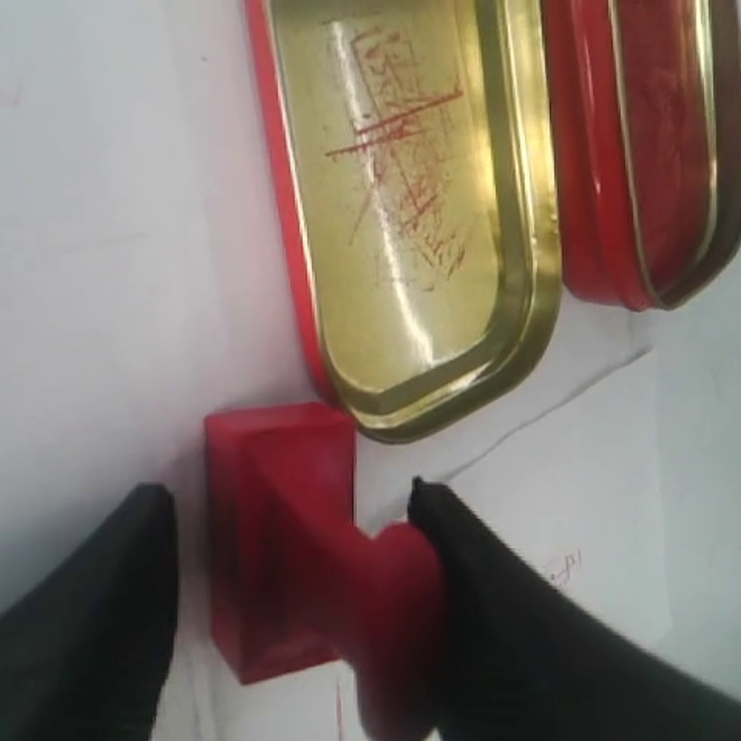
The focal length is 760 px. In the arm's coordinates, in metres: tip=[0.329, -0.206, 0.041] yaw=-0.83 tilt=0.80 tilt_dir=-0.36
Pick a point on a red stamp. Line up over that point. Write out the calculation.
Red stamp: at (269, 579)
Going straight down, the gripper lands at: (244, 523)
Gap right in the picture ≈ -0.004 m
Gap up in the picture ≈ -0.006 m
Picture right, in the arm's axes = (cos(yaw), sin(yaw)) = (cos(-0.83), sin(-0.83)) = (0.675, -0.738)
Picture up, in the arm's axes = (-sin(yaw), cos(yaw)) = (0.738, 0.675)
Move = gap right · picture right + gap up · picture up = -0.004 · (0.675, -0.738) + (-0.006) · (0.738, 0.675) = (-0.007, -0.001) m
New position = tip + move = (0.329, -0.206) + (-0.007, -0.001) = (0.322, -0.207) m
Distance to move = √((-0.007)² + (-0.001)²) = 0.007 m
Lined up before the move (within 0.02 m)? 0.007 < 0.02, so yes
